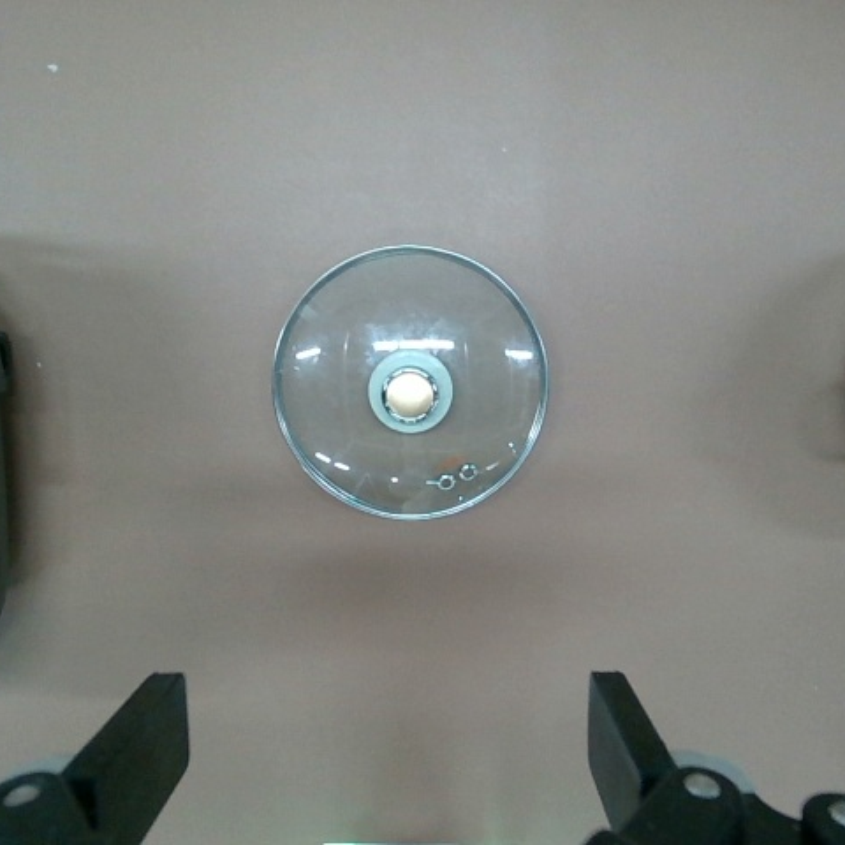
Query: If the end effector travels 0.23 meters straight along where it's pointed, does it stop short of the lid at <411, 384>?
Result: Yep
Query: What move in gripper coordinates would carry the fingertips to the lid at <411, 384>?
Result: 0.009 meters left, 0.064 meters up, 0.422 meters forward
